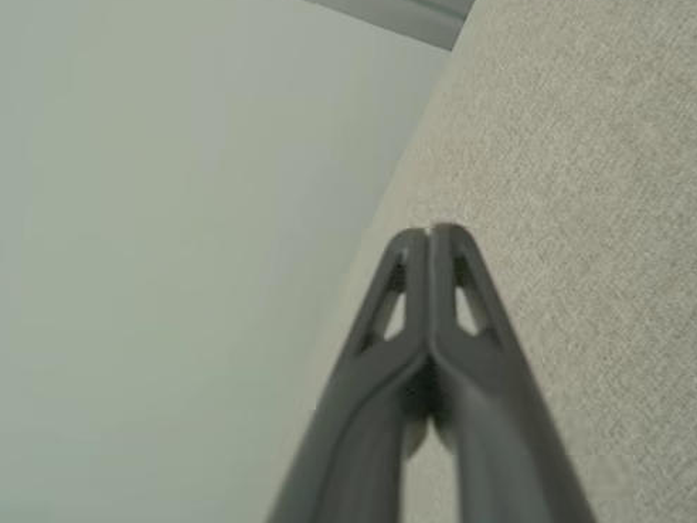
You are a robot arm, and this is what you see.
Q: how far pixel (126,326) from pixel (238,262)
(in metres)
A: Roughly 0.176 m.
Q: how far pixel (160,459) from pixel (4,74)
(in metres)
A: Roughly 0.616 m.
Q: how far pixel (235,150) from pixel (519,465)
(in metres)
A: Roughly 0.767 m.
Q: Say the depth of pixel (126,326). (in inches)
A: Roughly 37.2 in.
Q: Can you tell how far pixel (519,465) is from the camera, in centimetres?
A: Roughly 6.7 cm.
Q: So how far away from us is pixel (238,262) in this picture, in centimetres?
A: Roughly 90.1 cm.
